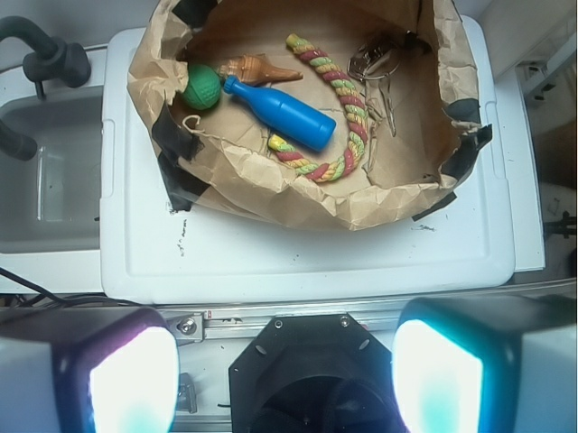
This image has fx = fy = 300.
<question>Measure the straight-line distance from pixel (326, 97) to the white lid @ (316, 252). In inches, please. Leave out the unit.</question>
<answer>6.2</answer>
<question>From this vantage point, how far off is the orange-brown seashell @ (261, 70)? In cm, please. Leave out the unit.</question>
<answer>28.4</answer>
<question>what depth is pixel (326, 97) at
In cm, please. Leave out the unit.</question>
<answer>30.0</answer>
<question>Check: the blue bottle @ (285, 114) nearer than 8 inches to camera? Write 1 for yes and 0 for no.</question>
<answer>0</answer>
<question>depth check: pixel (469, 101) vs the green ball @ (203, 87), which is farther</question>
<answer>green ball @ (203, 87)</answer>
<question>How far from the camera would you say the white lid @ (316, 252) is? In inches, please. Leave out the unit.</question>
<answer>11.7</answer>
